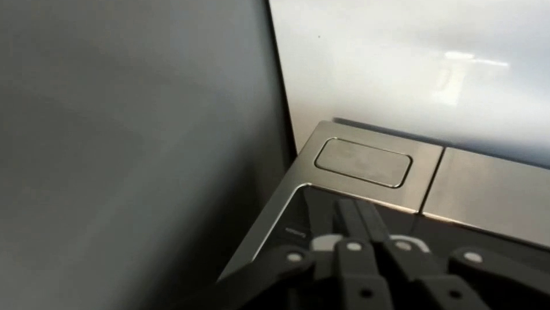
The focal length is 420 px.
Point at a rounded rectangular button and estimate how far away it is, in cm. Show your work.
Location: (364, 162)
Edges: (320, 151), (407, 173)
Size in the image = √((407 - 320)² + (173 - 151)²) = 90 px
Actual size ≈ 6.4 cm
Depth = focal length × actual size / size in the image = 420 × 6.4 / 90 = 29.9 cm
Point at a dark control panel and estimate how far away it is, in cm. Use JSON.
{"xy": [320, 208], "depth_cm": 28.6}
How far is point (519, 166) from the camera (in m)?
0.282
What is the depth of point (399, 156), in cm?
30.4
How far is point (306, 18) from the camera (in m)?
0.293
